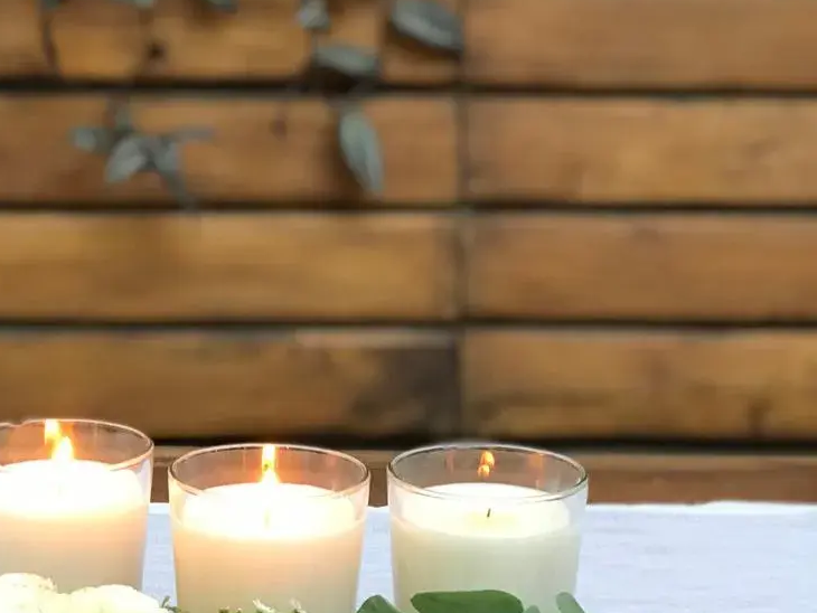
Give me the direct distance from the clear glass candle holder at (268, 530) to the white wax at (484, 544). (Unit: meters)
Around 0.081 metres, point to point.
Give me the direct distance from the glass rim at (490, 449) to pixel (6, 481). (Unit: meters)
Around 0.192 metres, point to point.
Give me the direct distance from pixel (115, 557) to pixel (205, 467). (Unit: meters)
Around 0.052 metres, point to point.
